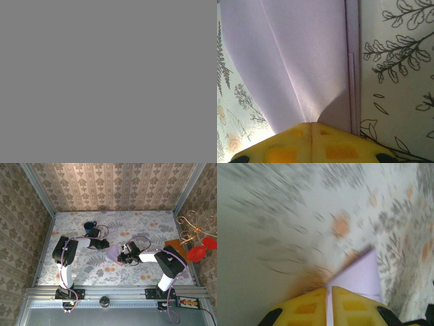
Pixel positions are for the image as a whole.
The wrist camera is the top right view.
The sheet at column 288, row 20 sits 5.3 cm from the gripper's fingertips.
